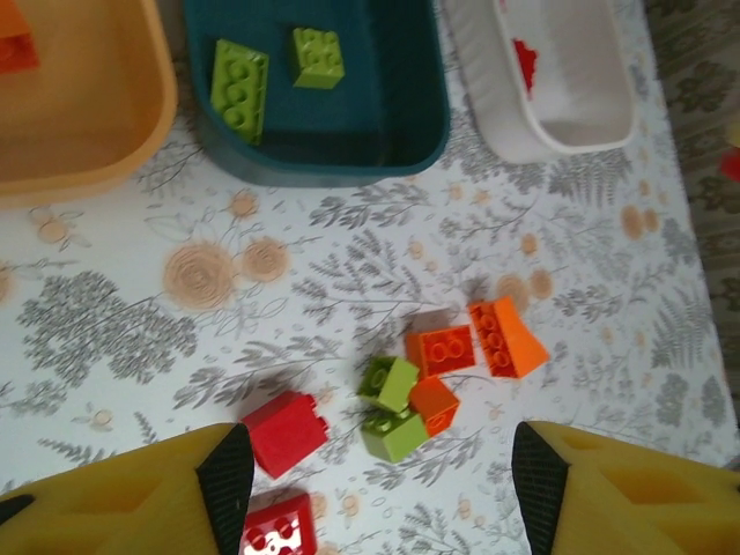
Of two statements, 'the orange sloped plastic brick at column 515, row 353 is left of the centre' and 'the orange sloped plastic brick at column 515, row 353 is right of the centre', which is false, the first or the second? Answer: The first.
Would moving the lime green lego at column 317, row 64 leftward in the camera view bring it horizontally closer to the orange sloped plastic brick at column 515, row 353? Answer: No.
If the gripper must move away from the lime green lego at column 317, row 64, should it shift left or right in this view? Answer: Right.
